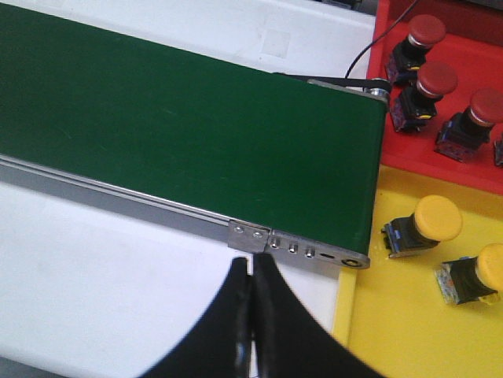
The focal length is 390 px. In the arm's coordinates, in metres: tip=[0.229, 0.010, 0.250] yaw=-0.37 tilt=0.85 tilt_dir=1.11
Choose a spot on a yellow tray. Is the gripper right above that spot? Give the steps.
Yellow tray: at (404, 331)
Going straight down, the gripper lands at: (233, 351)
Error right in the picture: about 0.150 m
Error up in the picture: about 0.015 m
Picture right, in the arm's axes = (cos(yaw), sin(yaw)) = (cos(-0.37), sin(-0.37)) = (0.932, -0.362)
Picture up, in the arm's axes = (-sin(yaw), cos(yaw)) = (0.362, 0.932)
Move = error right * picture right + error up * picture up = 0.150 * (0.932, -0.362) + 0.015 * (0.362, 0.932) = (0.145, -0.040) m
Goal = tip + move = (0.229, 0.010) + (0.145, -0.040) = (0.374, -0.030) m
Distance to move = sqrt(0.145^2 + (-0.040)^2) = 0.150 m
Lined up (within 0.02 m)? 0.150 >= 0.02, so no
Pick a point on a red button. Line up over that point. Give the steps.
Red button: at (427, 29)
Going straight down, the gripper lands at: (233, 351)
Error right in the picture: about 0.192 m
Error up in the picture: about 0.289 m
Picture right, in the arm's axes = (cos(yaw), sin(yaw)) = (cos(-0.37), sin(-0.37)) = (0.932, -0.362)
Picture up, in the arm's axes = (-sin(yaw), cos(yaw)) = (0.362, 0.932)
Move = error right * picture right + error up * picture up = 0.192 * (0.932, -0.362) + 0.289 * (0.362, 0.932) = (0.284, 0.200) m
Goal = tip + move = (0.229, 0.010) + (0.284, 0.200) = (0.513, 0.210) m
Distance to move = sqrt(0.284^2 + 0.200^2) = 0.347 m
Lined up before the move (within 0.02 m)? 0.347 >= 0.02, so no
